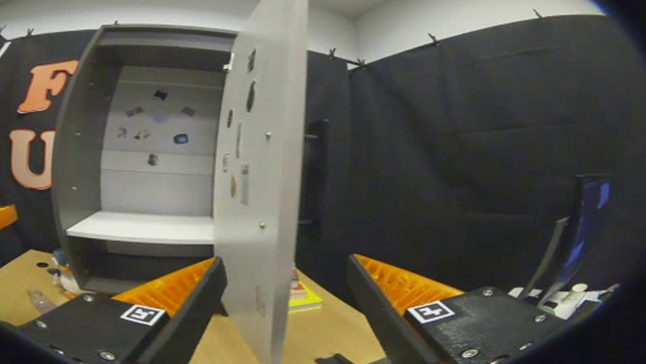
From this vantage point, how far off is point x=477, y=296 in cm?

Approx. 8.0 cm.

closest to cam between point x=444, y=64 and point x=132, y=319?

Point x=132, y=319.

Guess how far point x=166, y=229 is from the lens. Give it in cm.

Approx. 54.4 cm.

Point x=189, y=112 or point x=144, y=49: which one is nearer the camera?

Point x=144, y=49.

